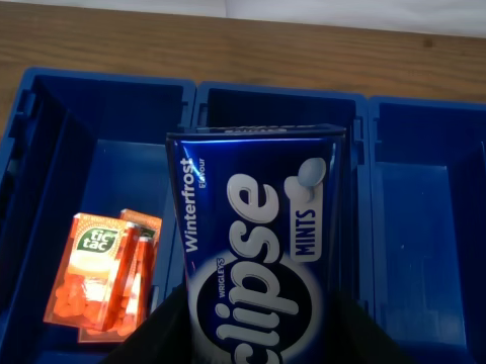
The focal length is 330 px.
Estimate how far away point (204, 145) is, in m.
0.07
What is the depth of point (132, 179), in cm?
25.3
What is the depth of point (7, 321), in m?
0.18
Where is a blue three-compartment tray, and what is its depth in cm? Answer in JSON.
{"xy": [280, 93], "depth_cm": 19.3}
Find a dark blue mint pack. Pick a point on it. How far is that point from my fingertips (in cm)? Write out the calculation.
Where the fingertips would meet: at (269, 287), depth ≈ 9.9 cm
Dark blue mint pack: at (257, 233), depth ≈ 7.0 cm
Ahead = object depth - fingertip depth = 7.0 - 9.9 = -2.9 cm
Right of the fingertips ≈ -0.3 cm
Down from the fingertips ≈ -2.0 cm
Total distance = sqrt(ahead^2 + right^2 + down^2) = sqrt((-2.9)^2 + (-0.3)^2 + (-2.0)^2) = 3.5 cm
